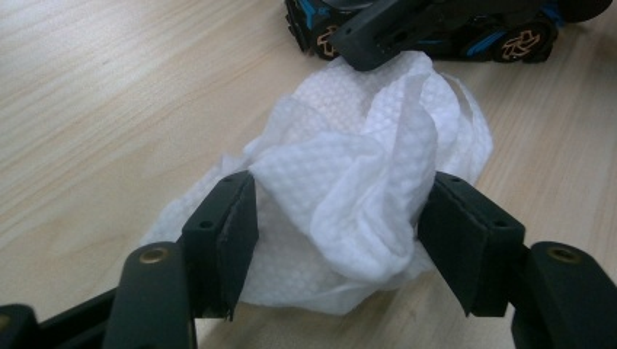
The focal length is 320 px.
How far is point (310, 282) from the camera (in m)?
0.08
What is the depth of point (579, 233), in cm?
11.7
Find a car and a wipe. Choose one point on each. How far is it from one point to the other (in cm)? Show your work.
Car: at (499, 31), depth ≈ 15.1 cm
Wipe: at (380, 127), depth ≈ 10.1 cm
Difference across the image ≈ 8.8 cm
Depth difference = 15.1 − 10.1 = 5.0 cm
Straight-line distance = √(difference across the image² + depth difference²) = √(8.8² + 5.0²) = 10.1 cm
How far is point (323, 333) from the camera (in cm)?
9.3
